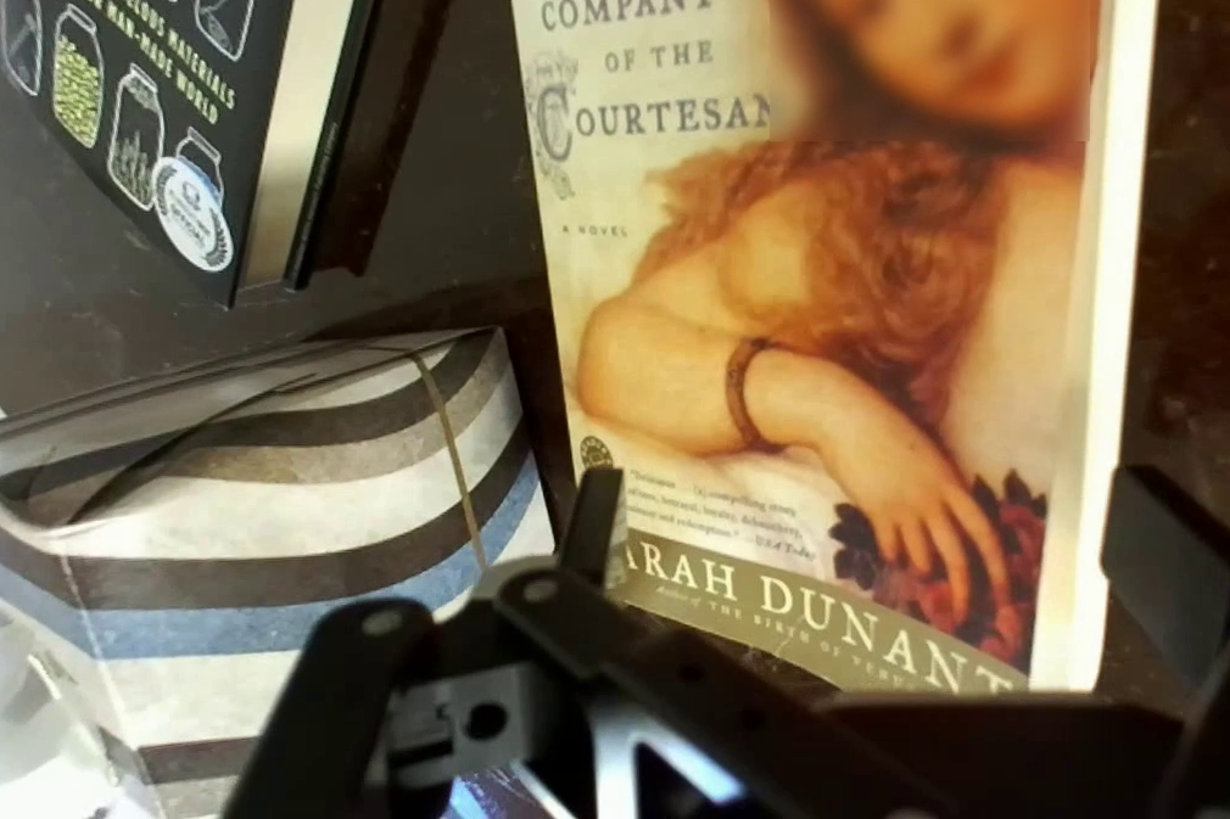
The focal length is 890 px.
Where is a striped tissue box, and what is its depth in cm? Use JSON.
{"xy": [167, 516], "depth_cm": 18.9}
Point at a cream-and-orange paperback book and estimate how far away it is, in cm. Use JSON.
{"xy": [838, 115], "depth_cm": 16.9}
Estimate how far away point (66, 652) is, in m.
0.187
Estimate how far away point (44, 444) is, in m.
0.201
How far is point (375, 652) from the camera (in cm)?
10.0
